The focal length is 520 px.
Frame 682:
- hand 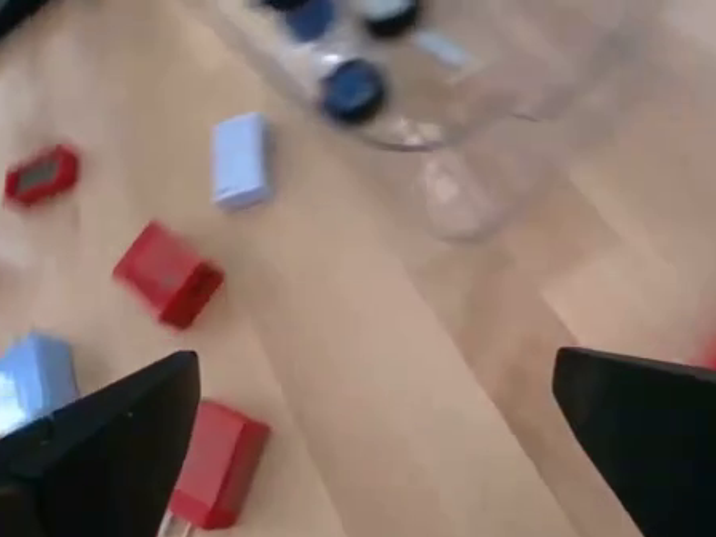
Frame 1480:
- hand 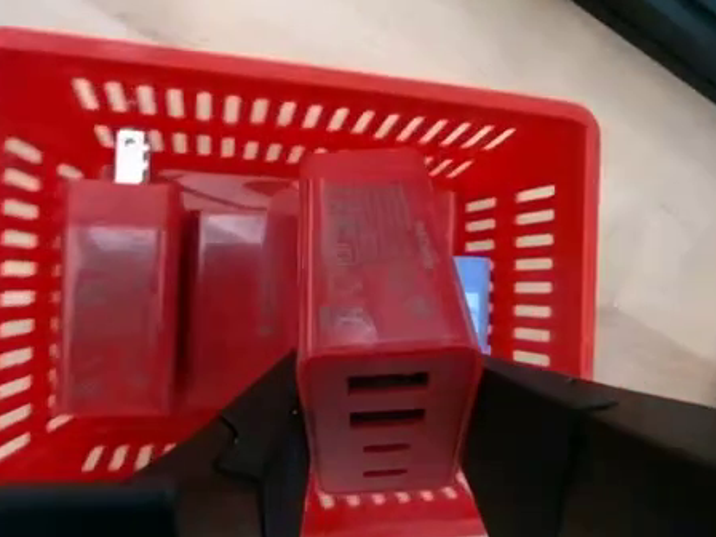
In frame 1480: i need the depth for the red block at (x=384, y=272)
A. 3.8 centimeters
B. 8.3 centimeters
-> B. 8.3 centimeters
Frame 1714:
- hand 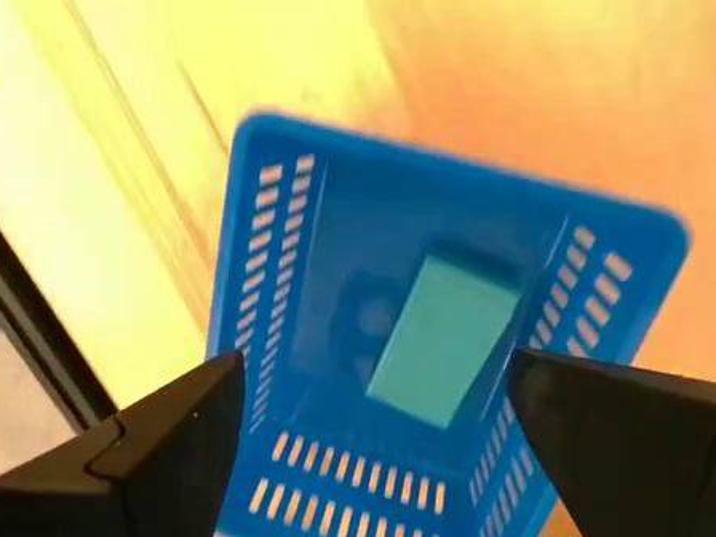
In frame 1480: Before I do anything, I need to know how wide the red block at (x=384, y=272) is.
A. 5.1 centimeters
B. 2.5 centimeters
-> B. 2.5 centimeters
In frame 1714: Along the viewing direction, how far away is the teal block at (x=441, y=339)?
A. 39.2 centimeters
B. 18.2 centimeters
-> B. 18.2 centimeters
